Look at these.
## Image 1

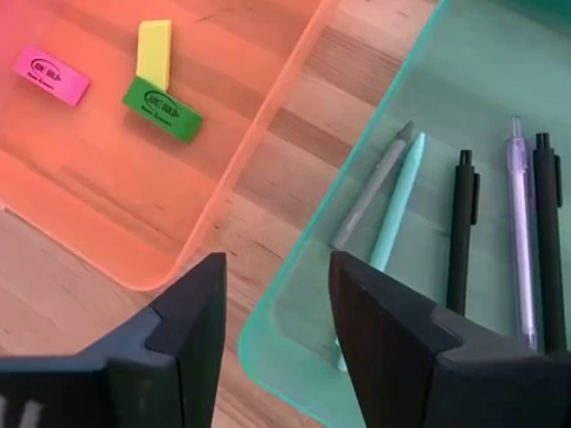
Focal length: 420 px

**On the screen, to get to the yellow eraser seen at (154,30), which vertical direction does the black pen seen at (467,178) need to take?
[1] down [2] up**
[2]

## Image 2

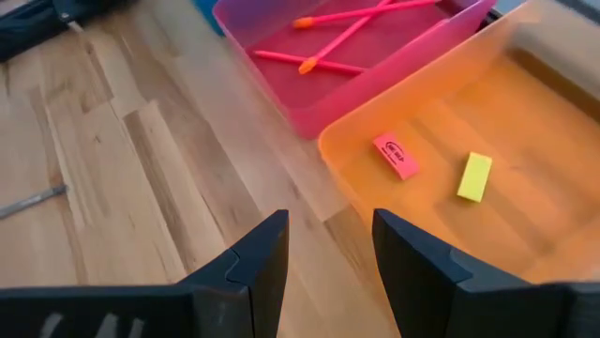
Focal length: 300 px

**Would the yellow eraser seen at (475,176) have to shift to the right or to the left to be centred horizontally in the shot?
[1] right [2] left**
[2]

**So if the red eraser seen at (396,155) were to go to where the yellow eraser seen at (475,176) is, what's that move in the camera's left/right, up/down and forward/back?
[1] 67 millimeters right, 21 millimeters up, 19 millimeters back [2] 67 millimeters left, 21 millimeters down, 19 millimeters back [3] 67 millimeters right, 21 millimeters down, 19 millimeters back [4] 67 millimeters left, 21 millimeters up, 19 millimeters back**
[3]

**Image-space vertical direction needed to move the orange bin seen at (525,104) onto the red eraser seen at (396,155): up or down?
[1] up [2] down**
[2]

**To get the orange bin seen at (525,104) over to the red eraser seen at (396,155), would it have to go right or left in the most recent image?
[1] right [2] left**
[2]

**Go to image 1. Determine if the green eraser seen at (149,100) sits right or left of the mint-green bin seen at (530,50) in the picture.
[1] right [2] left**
[2]

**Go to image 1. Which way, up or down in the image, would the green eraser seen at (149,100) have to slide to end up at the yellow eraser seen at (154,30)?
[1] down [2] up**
[2]

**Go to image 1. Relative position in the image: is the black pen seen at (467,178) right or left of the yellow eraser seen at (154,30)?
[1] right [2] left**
[1]

